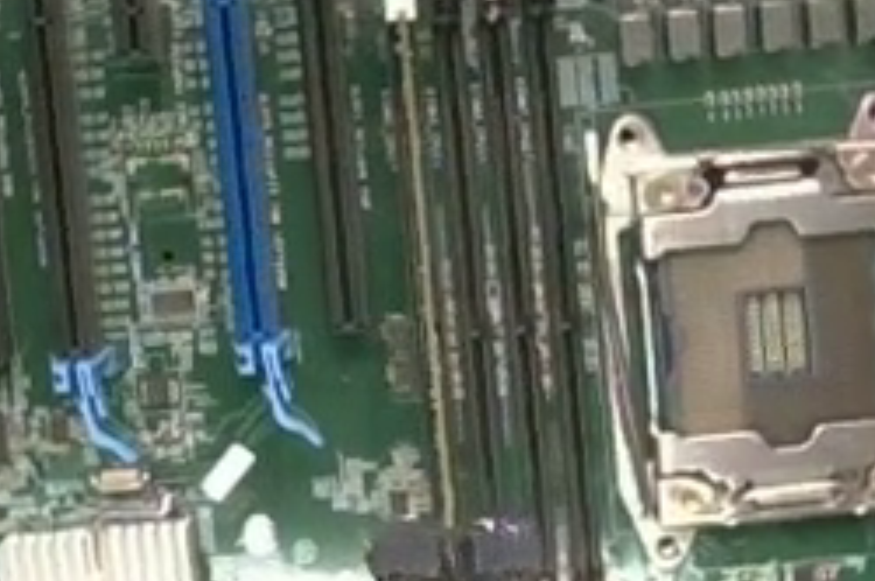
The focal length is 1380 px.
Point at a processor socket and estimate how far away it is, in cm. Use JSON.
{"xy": [768, 274], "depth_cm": 31.0}
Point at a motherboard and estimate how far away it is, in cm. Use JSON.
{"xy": [589, 152], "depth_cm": 31.1}
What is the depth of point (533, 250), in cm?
31.3
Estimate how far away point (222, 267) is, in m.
0.316
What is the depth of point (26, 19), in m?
0.307
